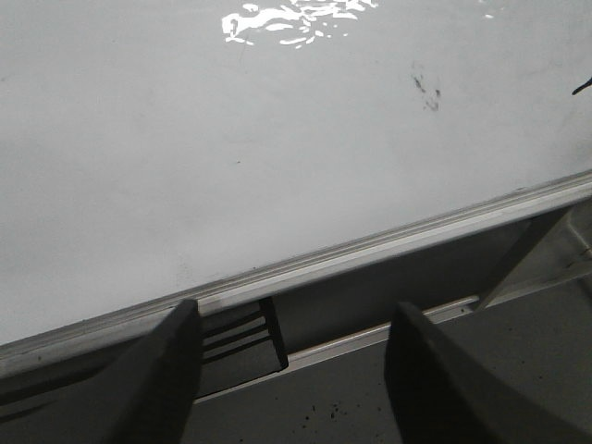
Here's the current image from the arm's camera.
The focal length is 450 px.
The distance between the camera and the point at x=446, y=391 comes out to 79 mm.
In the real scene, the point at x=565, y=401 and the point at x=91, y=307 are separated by 1096 mm, point to point.
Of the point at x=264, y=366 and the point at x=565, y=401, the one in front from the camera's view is the point at x=264, y=366.
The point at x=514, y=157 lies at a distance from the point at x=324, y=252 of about 133 mm.
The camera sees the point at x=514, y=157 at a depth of 286 mm.
